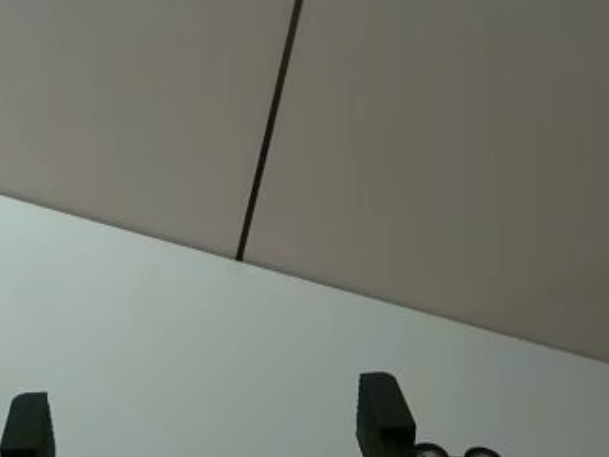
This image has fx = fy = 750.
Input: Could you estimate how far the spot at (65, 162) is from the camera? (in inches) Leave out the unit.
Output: 18.5
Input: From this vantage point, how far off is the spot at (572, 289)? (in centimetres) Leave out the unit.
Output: 47.5
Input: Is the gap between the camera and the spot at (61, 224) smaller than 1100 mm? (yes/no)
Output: Yes.
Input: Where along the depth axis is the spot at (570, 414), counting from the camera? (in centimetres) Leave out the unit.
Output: 47.1
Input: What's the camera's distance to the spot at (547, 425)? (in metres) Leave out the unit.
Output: 0.460
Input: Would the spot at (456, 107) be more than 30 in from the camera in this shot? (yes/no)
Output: No.
